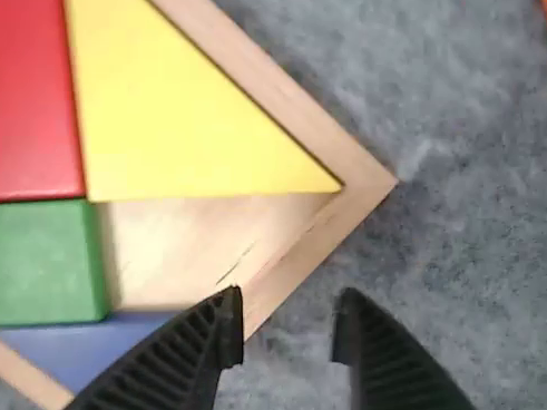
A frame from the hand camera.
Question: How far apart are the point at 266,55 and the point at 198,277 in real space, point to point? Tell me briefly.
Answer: Straight line: 6.7 cm.

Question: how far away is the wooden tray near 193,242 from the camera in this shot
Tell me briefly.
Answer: Depth: 15.1 cm.

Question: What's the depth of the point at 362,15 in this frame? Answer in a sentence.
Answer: The camera is 14.2 cm from the point at 362,15.

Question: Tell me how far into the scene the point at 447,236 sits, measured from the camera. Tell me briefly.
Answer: 15.3 cm or so.

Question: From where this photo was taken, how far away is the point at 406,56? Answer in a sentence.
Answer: It's 14.4 cm away.

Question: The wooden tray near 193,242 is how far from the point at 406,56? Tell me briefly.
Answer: About 8.1 cm, straight-line.

